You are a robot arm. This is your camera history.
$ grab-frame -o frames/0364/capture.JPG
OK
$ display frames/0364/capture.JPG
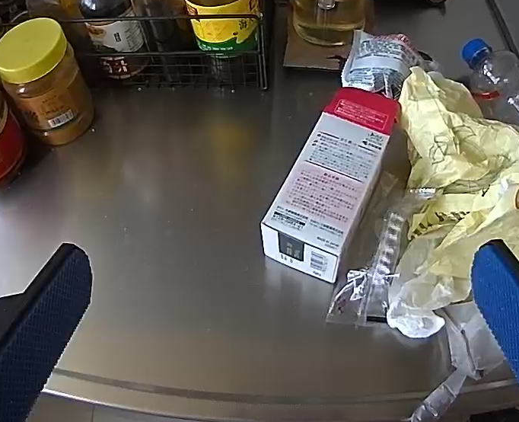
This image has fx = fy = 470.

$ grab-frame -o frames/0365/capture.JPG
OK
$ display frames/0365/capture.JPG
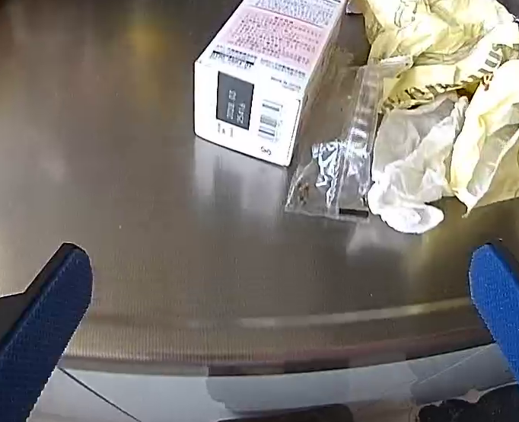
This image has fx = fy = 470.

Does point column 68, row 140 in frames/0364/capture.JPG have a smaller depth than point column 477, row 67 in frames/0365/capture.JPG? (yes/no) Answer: No.
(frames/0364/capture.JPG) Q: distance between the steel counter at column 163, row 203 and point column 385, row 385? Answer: 23.2 centimeters.
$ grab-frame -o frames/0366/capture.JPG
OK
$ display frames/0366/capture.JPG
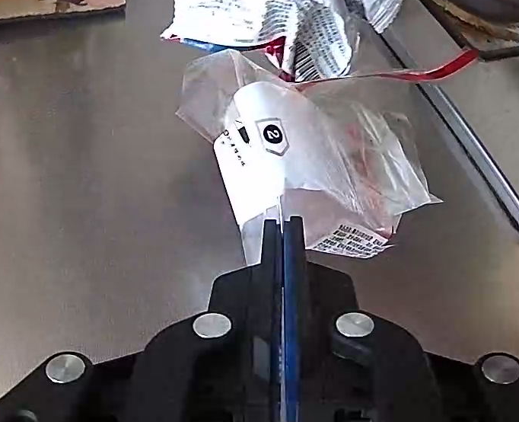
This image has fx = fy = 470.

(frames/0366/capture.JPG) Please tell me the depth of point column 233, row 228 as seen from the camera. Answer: 21.3 centimeters.
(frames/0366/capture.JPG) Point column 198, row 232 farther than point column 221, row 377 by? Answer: 13.0 centimeters.
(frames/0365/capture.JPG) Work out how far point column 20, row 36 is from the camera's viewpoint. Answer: 30.4 centimeters.
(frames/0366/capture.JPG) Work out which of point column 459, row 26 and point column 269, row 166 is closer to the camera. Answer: Point column 269, row 166.
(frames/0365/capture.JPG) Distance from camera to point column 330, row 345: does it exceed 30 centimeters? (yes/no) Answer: No.
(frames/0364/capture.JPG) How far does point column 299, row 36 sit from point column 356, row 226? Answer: 25.4 centimeters.
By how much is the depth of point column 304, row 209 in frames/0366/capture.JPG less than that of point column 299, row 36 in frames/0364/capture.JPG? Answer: 35.3 centimeters.
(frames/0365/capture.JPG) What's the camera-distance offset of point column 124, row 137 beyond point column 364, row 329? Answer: 4.6 centimeters.
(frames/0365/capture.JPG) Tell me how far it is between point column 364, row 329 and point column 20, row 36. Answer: 30.7 centimeters.
